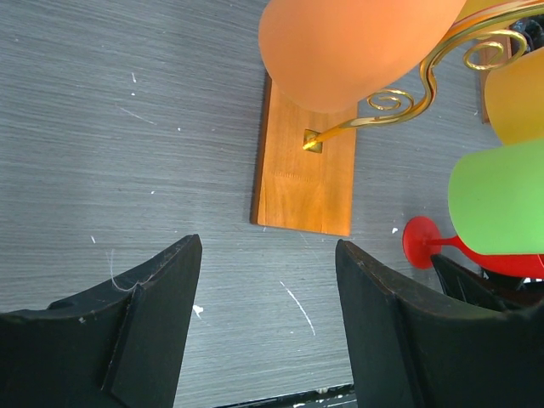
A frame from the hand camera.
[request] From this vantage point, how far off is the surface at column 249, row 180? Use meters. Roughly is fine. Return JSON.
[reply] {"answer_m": 0.38}
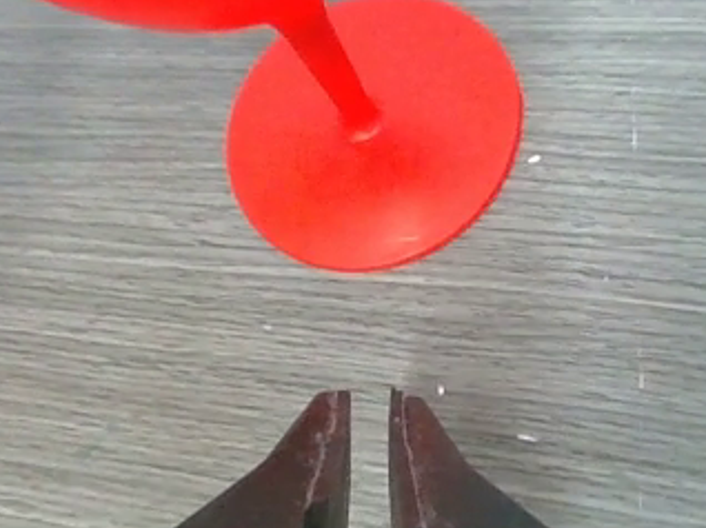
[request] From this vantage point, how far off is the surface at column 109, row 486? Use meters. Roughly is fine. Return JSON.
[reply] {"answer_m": 0.21}
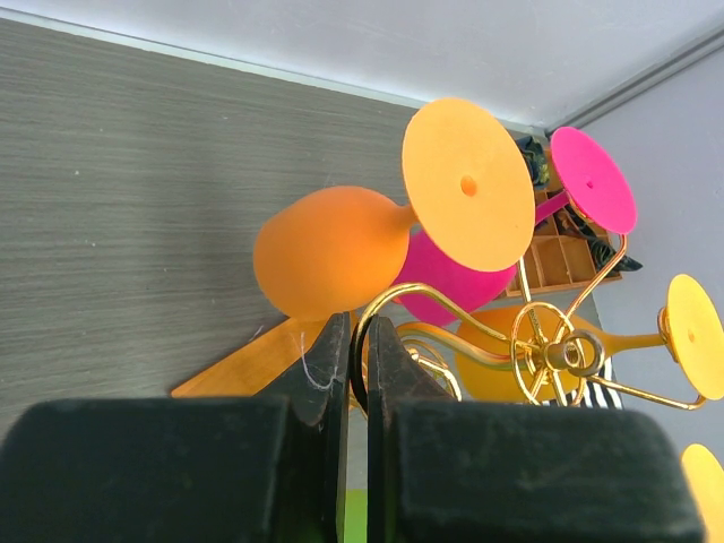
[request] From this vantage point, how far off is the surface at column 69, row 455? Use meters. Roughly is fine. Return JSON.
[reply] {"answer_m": 0.03}
